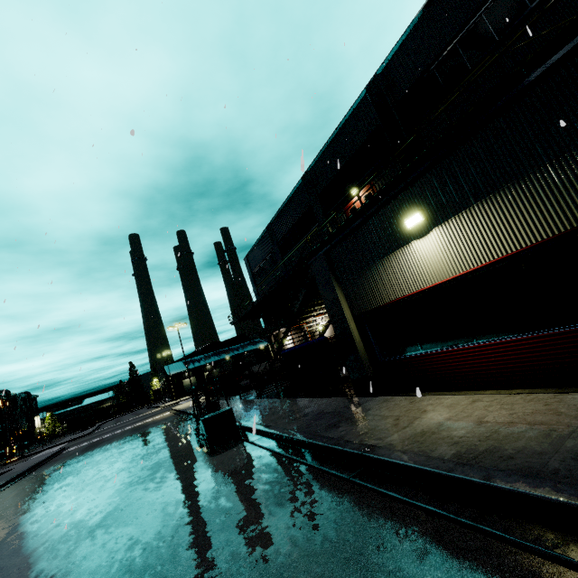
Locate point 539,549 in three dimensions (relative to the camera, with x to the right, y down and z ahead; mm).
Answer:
(2151, 2236, 2480)

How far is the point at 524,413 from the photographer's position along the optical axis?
453 cm

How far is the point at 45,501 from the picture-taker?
34.9 feet

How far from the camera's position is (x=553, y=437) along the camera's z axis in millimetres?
3645

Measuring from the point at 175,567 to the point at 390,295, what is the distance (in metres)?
7.12

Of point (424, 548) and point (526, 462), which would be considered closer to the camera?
point (424, 548)

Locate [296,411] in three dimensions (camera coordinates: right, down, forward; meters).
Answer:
(0.27, 4.35, 10.27)

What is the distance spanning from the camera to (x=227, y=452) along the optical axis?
29.8 ft

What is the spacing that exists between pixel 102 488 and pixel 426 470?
1101 centimetres

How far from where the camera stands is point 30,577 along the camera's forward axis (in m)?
5.20

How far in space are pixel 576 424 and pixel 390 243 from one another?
5.17 meters

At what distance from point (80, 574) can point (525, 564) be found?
630 cm

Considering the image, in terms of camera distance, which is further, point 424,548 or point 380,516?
point 380,516

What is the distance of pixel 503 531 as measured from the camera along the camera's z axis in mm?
2770

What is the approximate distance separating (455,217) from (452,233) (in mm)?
350

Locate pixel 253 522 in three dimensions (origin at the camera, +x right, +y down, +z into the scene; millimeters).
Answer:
(-560, 3667, 4539)

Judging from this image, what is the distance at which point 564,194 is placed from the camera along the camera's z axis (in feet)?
15.6

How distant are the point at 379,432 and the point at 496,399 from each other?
224cm

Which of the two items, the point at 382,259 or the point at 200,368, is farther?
the point at 200,368

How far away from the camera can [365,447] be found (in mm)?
5188

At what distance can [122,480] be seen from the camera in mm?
9891

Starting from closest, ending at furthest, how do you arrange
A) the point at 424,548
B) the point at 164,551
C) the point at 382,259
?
1. the point at 424,548
2. the point at 164,551
3. the point at 382,259

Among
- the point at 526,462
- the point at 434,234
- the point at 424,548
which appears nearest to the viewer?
the point at 424,548
